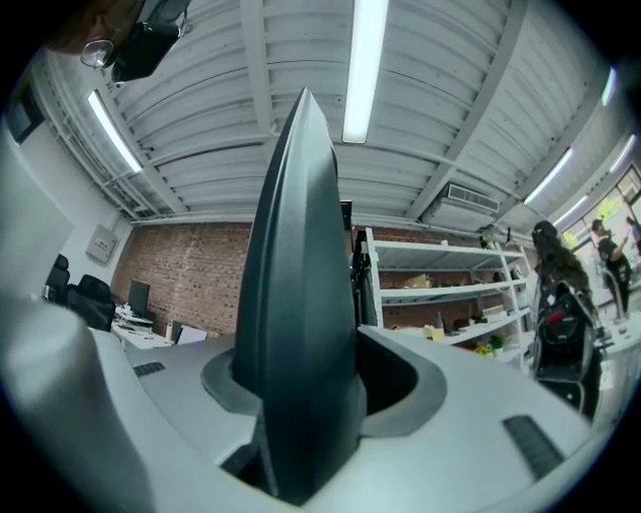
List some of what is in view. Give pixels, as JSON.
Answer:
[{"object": "thin dark screen", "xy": [138, 296]}]

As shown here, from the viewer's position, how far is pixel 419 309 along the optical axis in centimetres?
157.6

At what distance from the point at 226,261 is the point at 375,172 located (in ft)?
7.21

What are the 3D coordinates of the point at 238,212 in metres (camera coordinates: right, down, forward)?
(-1.199, -0.588, 1.984)

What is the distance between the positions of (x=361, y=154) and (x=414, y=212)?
4.045 ft

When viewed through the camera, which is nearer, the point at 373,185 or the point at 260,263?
the point at 260,263

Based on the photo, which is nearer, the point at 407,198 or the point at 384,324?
the point at 384,324

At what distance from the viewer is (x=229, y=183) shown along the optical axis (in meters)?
1.85

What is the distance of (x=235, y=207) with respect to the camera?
2284 millimetres

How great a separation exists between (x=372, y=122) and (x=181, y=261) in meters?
2.94

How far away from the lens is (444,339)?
884 mm

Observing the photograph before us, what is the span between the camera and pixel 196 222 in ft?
6.64

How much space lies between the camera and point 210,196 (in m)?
2.04

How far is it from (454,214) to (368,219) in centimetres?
133.7

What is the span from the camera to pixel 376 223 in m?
2.08

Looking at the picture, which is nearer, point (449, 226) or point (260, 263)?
point (260, 263)

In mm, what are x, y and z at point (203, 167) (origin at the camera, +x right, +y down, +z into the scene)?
(-1583, -1151, 1557)

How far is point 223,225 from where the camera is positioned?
2015mm
